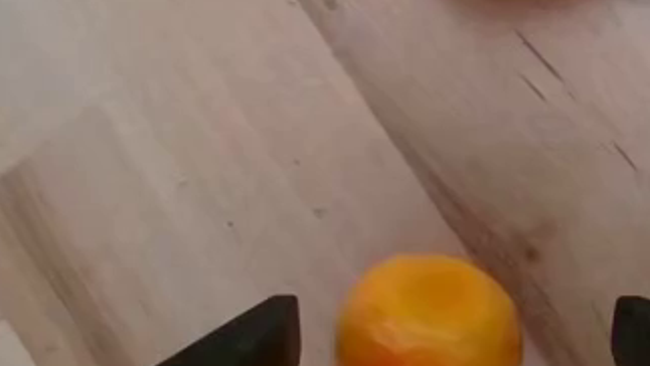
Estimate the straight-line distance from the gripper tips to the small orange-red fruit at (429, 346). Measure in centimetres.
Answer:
1.0 centimetres.
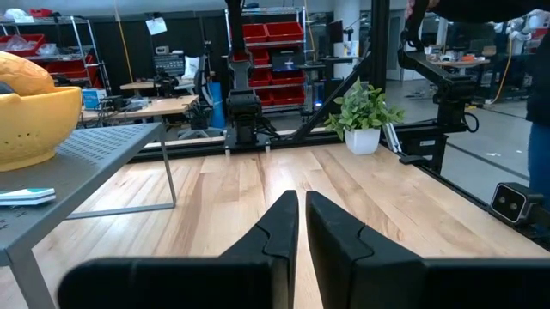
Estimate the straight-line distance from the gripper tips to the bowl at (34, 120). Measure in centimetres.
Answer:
28.2 centimetres.
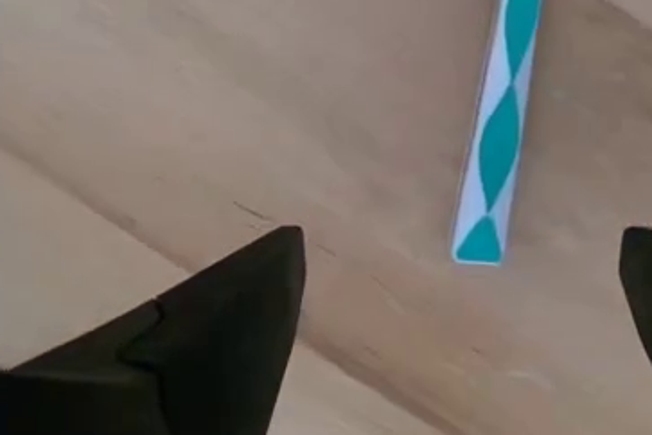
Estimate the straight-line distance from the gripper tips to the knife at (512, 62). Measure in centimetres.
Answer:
6.0 centimetres.
